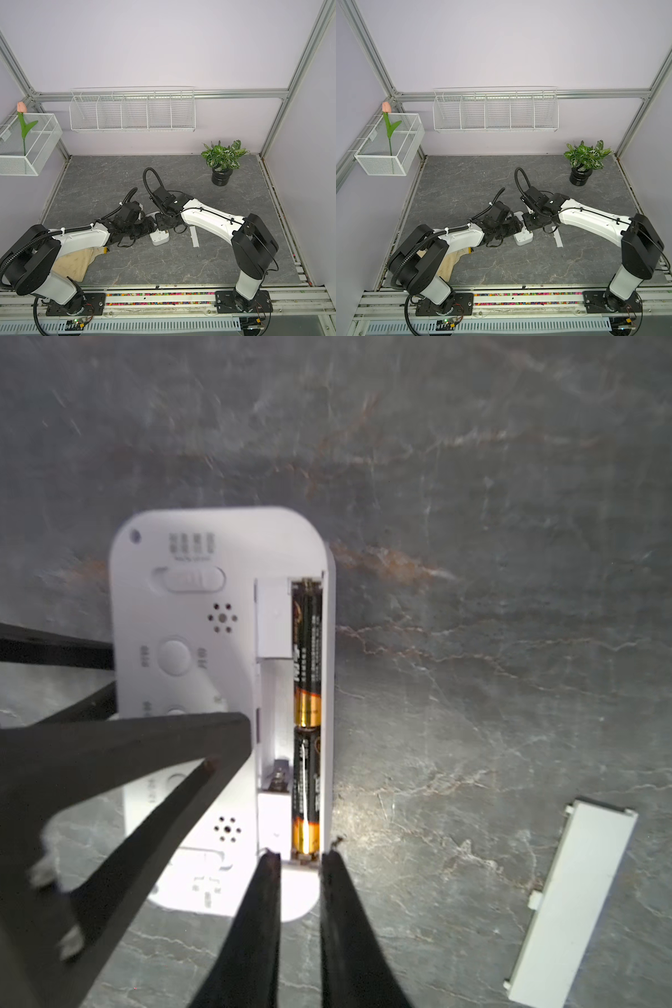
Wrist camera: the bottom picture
### How far to go forward till I'm level with the face-down alarm at (198,616)?
approximately 54 mm

### what's the side-to-side gap from the fingers to the face-down alarm at (198,616)
33 mm left

